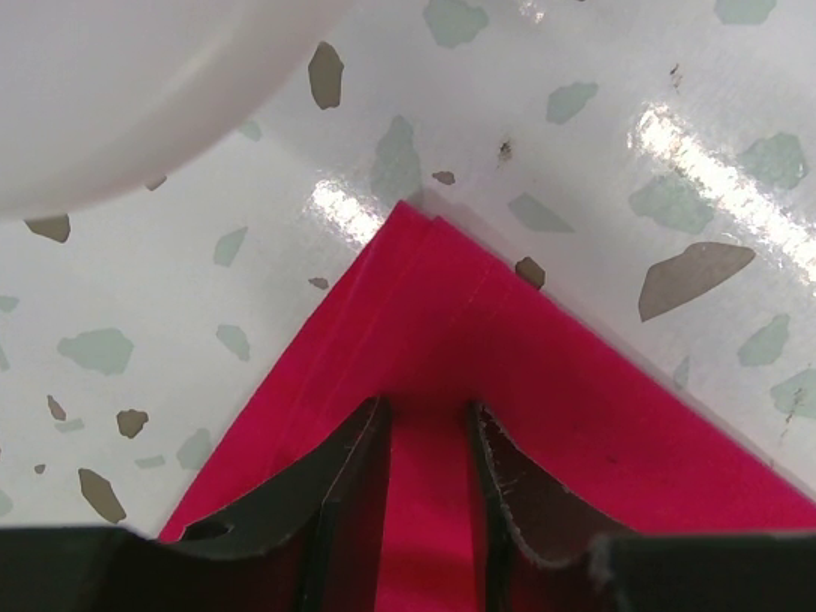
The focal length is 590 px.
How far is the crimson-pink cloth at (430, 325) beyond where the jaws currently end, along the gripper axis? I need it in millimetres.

13 millimetres.

